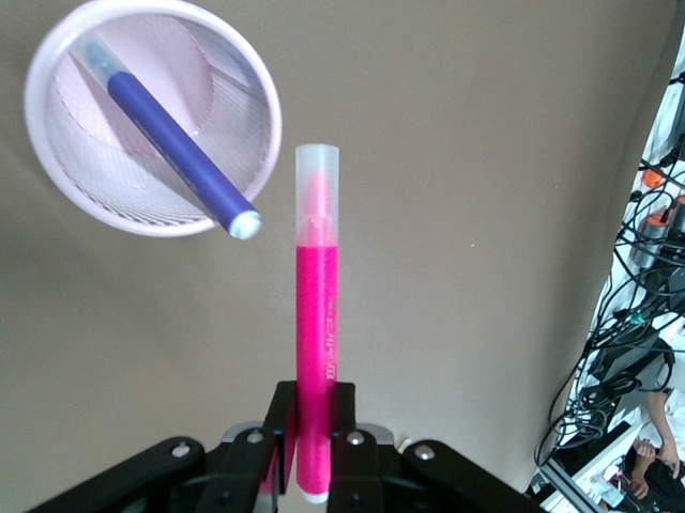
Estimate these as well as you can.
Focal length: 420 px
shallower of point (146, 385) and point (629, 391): point (146, 385)
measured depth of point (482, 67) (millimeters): 347
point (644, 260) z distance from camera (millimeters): 731
